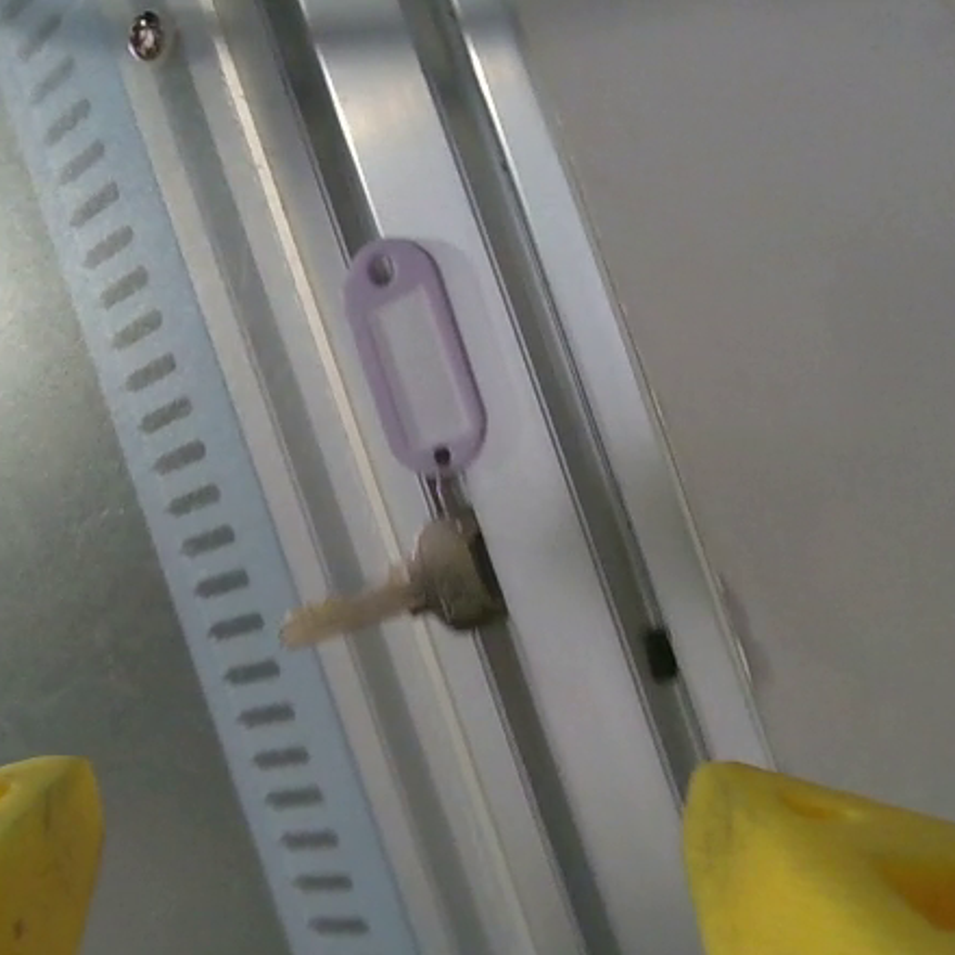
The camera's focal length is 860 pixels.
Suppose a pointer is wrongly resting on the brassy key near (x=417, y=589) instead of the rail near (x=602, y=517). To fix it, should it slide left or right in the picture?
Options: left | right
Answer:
right
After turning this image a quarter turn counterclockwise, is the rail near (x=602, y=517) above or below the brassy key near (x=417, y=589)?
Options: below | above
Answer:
above
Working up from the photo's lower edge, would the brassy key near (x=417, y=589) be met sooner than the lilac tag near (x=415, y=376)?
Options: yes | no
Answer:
yes
